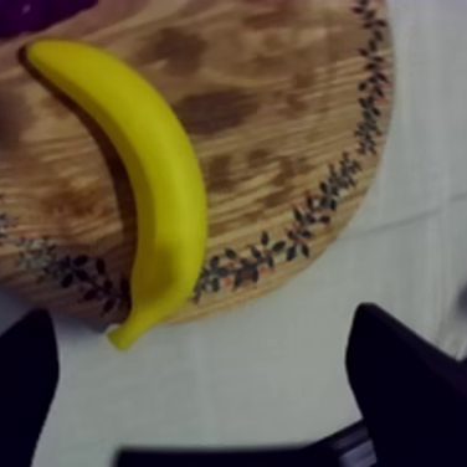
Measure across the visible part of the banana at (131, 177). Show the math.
Real size ≈ 14.2 cm
Opposite edges: (93, 45), (172, 313)
Apparent size = √((172 - 93)² + (313 - 45)²) = 279 px
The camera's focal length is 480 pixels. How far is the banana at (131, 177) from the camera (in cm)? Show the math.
Distance = focal length · real size / apparent size = 480 · 14.2 / 279 = 24.4 cm
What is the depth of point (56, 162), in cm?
24.2
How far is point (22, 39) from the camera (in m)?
0.23
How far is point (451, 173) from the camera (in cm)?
37.0
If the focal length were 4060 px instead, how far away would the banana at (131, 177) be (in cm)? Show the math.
Distance = focal length · real size / apparent size = 4060 · 14.2 / 279 = 206.6 cm
